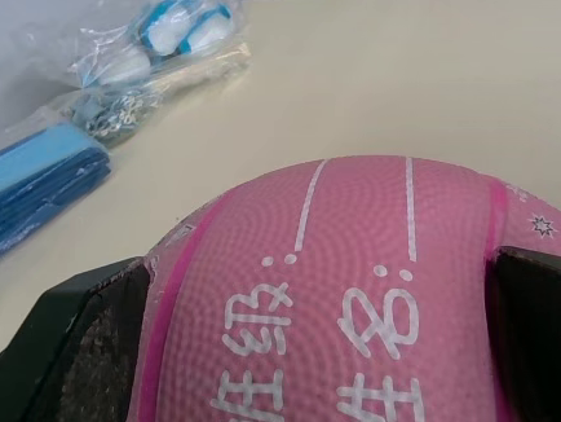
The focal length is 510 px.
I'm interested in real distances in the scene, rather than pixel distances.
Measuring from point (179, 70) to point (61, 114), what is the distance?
0.122m

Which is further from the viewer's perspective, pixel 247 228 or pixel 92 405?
pixel 247 228

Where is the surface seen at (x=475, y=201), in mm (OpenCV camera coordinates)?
(40, -2, 106)

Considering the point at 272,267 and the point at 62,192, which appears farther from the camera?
the point at 62,192

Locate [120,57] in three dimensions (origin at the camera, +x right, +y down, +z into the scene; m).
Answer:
(-0.169, -0.162, 0.538)

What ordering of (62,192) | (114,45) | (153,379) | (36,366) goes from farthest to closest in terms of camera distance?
(114,45)
(62,192)
(153,379)
(36,366)

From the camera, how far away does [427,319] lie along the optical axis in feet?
0.260

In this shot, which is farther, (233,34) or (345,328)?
(233,34)

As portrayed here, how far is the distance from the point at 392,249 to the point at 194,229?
0.143ft

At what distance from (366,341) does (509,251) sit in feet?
0.107

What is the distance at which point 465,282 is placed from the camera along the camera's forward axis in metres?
0.087

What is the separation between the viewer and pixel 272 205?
10.5cm

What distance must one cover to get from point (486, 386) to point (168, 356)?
5.1cm

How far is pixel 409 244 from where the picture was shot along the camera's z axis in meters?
0.089

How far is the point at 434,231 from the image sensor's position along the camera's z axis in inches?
3.70

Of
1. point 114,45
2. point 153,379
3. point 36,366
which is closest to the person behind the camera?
point 36,366

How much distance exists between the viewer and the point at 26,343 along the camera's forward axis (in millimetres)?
64

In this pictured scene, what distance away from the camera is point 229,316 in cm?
8.4

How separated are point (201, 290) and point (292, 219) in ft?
0.072

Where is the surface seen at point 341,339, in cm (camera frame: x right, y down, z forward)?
(0.9, 1.9, 7.5)

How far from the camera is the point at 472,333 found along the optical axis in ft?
0.264

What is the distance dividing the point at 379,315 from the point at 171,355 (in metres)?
0.035

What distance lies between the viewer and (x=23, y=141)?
1.440ft
